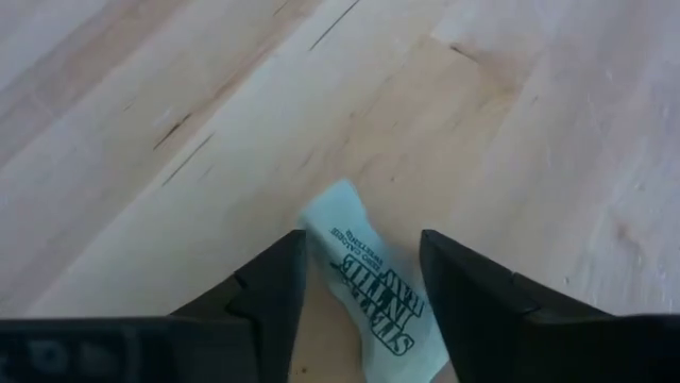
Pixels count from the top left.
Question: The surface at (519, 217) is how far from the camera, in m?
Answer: Looks like 0.118 metres.

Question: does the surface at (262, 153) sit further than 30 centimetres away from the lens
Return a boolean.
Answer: false

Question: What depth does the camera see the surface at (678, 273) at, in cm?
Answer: Close to 11.4 centimetres.

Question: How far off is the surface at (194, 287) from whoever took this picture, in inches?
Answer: Estimated at 4.2 inches.

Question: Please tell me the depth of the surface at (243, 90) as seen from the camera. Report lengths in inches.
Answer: Approximately 5.2 inches.

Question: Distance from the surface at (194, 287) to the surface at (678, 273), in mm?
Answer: ~157 millimetres

